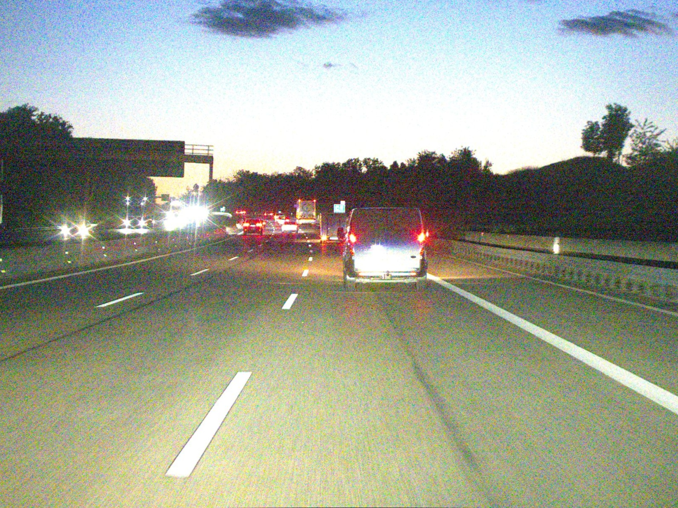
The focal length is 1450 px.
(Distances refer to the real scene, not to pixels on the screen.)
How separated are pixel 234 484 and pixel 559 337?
473 inches

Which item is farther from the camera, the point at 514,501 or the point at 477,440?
the point at 477,440

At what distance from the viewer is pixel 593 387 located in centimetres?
1412

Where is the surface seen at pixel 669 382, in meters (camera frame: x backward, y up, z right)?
(-14.42, -1.27, 3.28)

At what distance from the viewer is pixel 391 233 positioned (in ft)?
107

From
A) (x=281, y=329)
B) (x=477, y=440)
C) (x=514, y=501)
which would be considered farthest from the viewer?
(x=281, y=329)

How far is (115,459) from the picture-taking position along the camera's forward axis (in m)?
9.72

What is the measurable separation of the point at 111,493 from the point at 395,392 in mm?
5582

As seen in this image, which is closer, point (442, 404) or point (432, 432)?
point (432, 432)

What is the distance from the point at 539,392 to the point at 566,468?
425 centimetres

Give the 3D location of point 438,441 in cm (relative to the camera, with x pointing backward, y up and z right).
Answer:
(-1054, -135, 72)

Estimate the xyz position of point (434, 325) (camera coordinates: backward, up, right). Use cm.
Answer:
(-2266, -111, 149)

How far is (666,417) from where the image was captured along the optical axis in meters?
11.8

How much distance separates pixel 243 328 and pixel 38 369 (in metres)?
6.66

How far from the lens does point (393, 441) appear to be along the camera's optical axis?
10.6 m

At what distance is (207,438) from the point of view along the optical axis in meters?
10.6

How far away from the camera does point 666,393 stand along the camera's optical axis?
13516 millimetres

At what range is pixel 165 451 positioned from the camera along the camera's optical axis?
9.98 m

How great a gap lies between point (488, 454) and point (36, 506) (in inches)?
129

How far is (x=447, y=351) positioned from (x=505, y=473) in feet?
28.7

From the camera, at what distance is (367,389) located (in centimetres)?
1380

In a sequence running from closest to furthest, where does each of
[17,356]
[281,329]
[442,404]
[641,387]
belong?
[442,404], [641,387], [17,356], [281,329]

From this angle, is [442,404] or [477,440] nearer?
[477,440]
